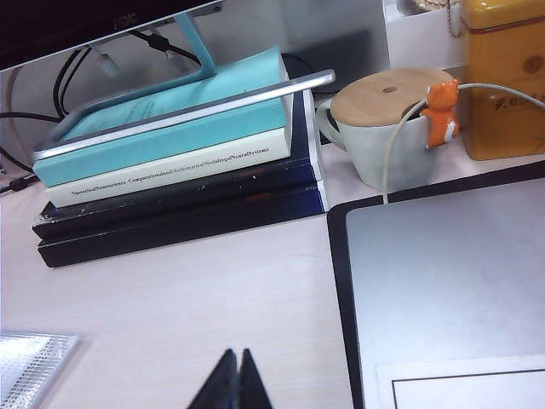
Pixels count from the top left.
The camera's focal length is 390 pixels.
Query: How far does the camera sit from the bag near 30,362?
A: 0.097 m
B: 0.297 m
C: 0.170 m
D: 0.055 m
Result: B: 0.297 m
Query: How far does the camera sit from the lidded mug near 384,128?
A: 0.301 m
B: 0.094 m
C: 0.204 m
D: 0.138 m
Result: A: 0.301 m
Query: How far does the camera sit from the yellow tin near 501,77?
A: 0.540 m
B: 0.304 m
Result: B: 0.304 m
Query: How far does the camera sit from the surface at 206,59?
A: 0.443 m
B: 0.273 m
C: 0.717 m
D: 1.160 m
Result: A: 0.443 m
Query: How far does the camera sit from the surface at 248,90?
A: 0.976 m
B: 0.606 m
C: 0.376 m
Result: C: 0.376 m
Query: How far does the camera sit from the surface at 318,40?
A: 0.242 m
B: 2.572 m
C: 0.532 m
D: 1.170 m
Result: C: 0.532 m
